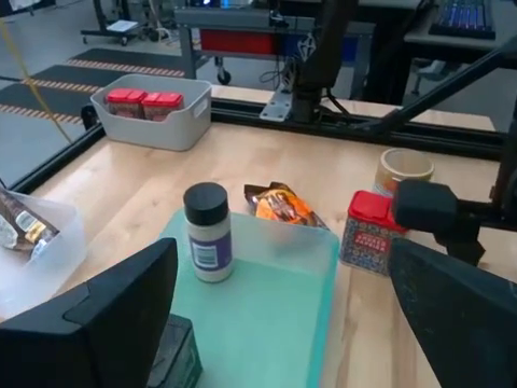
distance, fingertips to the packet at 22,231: 41.2 cm
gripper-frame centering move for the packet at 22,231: left by 28.0 cm / down by 12.3 cm
